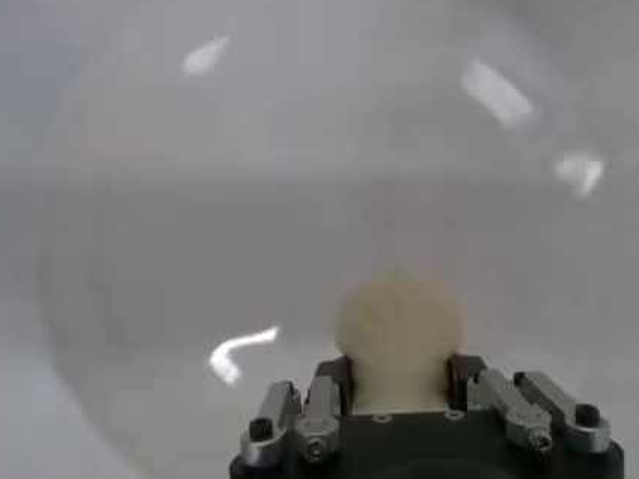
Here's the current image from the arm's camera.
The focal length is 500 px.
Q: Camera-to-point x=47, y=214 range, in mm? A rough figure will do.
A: ~288 millimeters.
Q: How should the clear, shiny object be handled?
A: Move it slowly and gently, avoiding knocks, in case it is breakable.
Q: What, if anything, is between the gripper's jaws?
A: A rounded beige object
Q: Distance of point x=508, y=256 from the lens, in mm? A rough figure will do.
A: ~299 millimeters.
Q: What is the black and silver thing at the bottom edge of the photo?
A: It is a robotic gripper with two jaws.
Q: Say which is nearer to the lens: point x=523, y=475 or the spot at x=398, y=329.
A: Point x=523, y=475.
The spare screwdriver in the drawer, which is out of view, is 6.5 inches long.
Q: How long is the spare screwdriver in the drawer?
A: The spare screwdriver is 6.5 inches long.
